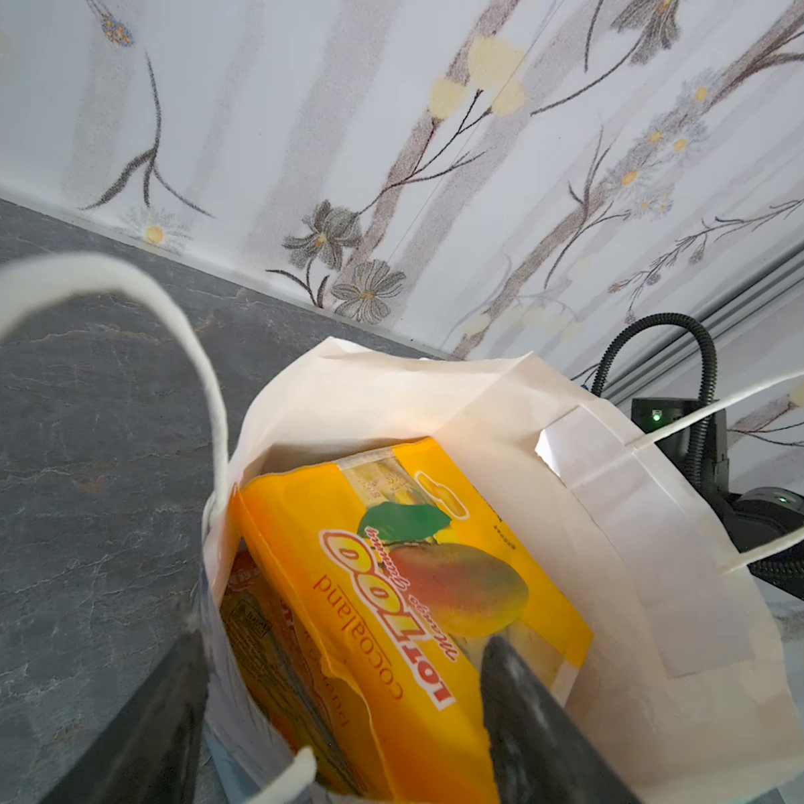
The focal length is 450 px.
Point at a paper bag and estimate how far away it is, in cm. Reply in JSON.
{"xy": [681, 705], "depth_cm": 19.8}
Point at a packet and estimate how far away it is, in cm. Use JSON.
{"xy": [391, 559], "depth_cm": 18.7}
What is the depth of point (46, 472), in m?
0.33
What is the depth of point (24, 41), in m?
0.39
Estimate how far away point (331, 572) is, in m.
0.16
